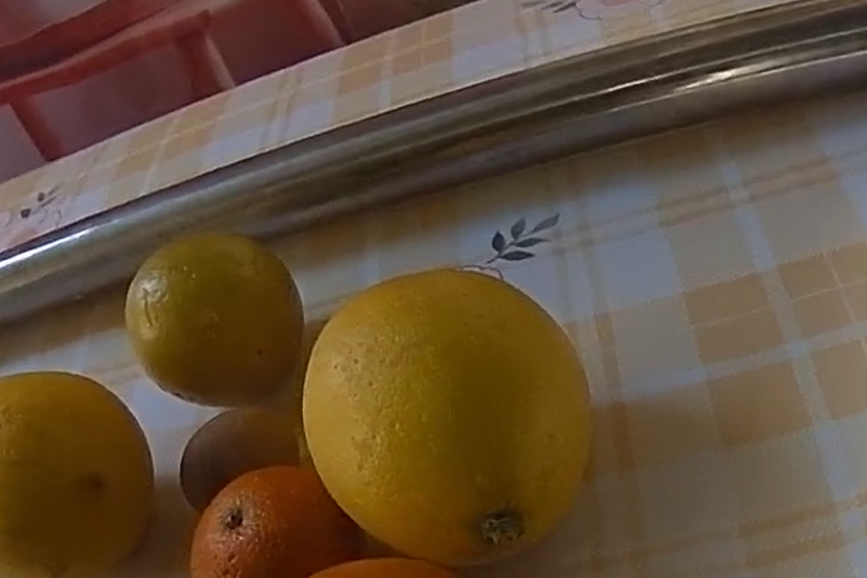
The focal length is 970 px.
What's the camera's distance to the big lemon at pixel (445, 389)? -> Around 16.9 cm.
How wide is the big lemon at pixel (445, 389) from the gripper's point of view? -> The big lemon at pixel (445, 389): about 5.4 cm.
